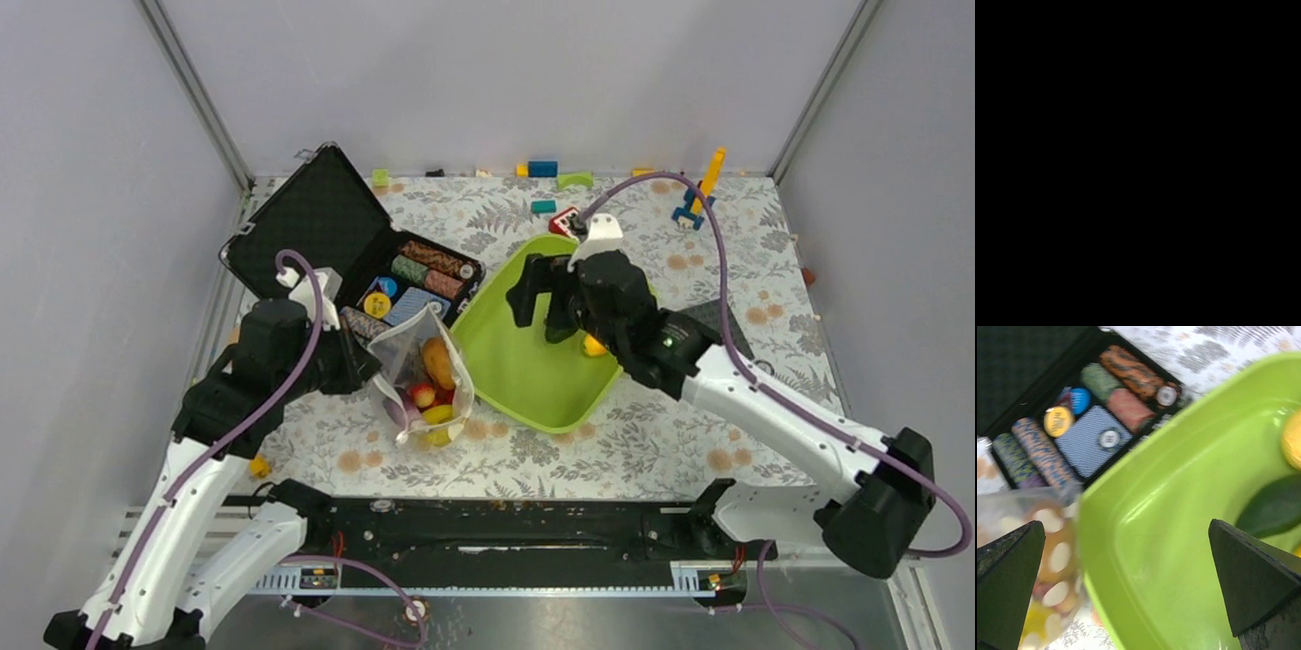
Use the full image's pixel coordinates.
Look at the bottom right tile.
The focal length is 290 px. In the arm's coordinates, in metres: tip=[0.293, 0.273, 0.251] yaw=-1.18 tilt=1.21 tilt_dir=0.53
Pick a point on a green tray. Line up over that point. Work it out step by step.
Green tray: pixel (1156, 529)
Where the gripper would land: (1198, 560)
Gap right in the picture ≈ -0.052 m
Gap up in the picture ≈ 0.043 m
Picture right, in the arm's axes = (cos(yaw), sin(yaw)) = (cos(-1.18), sin(-1.18)) = (0.381, -0.925)
Picture up, in the arm's axes = (-sin(yaw), cos(yaw)) = (0.925, 0.381)
Move = gap right × picture right + gap up × picture up = -0.052 × (0.381, -0.925) + 0.043 × (0.925, 0.381) = (0.020, 0.064) m
Target = tip + move = (0.293, 0.273) + (0.020, 0.064) = (0.313, 0.337) m
Distance to move = √(0.020² + 0.064²) = 0.067 m
Already lined up (within 0.02 m)? 0.067 ≥ 0.02, so no
